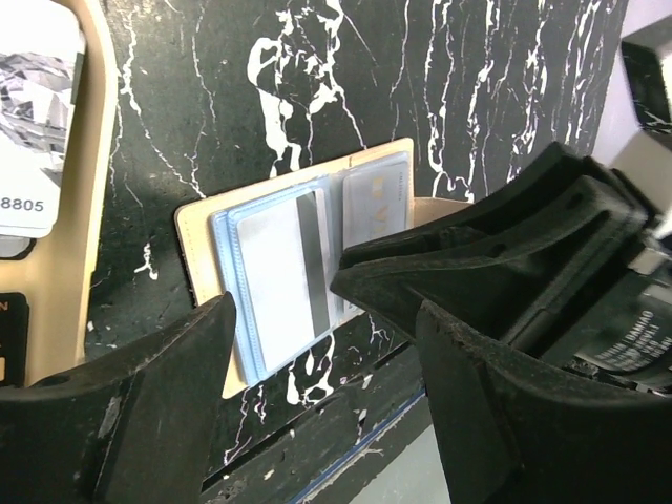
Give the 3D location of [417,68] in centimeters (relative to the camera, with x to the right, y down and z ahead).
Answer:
(5.4, -11.3, 24.8)

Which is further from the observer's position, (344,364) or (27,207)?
(344,364)

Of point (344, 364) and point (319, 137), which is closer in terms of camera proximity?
point (319, 137)

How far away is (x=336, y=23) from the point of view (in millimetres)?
196

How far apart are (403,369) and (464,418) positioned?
260 mm

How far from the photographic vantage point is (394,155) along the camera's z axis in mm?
245

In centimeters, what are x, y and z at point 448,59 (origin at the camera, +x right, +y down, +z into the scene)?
(7.9, -12.8, 26.7)

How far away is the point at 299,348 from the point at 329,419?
0.090 meters

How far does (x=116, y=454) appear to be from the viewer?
2.66 inches

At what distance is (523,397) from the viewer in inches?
2.63

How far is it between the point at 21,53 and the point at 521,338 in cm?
19.0

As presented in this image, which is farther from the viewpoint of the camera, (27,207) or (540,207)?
(540,207)

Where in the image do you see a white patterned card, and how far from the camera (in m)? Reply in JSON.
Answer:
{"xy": [32, 116], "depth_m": 0.097}

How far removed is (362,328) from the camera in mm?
285

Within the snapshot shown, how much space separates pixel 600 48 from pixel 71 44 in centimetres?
54.7

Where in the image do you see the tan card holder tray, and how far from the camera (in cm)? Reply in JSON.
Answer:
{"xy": [74, 210], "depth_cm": 11.1}

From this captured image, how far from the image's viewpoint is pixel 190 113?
0.524ft

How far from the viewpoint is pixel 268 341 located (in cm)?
21.1

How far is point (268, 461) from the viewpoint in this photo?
0.847ft
